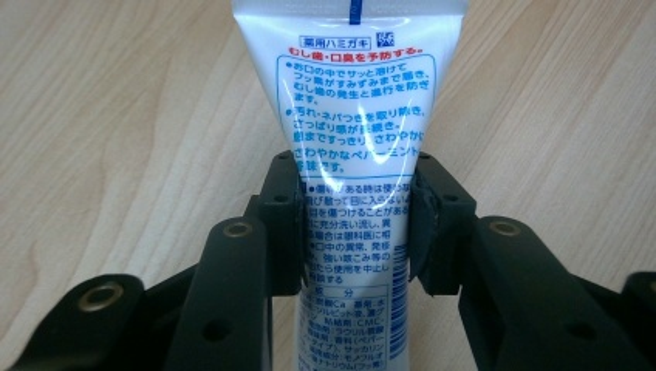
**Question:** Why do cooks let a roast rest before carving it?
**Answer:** Resting lets the juices settle back into the meat so fewer run out when it's cut.

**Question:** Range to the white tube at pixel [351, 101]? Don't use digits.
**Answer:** nine centimetres

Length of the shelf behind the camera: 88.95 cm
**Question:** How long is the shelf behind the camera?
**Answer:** 88.95 cm

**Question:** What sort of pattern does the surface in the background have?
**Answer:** It has a pale wood-grain pattern with soft, streaky lines.

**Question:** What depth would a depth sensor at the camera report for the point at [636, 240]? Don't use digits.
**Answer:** fourteen centimetres

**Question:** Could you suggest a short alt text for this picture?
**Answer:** A tube of Japanese toothpaste held between the black jaws of a gripper above a light wooden surface.

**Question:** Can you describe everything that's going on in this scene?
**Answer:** Two black gripper fingers are on either side of a white tube covered in Japanese text, mostly printed in blue with a line in red. Behind it is a light, wood-grained surface, and the shiny tube catches some light.

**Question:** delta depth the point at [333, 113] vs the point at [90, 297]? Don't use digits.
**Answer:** three centimetres

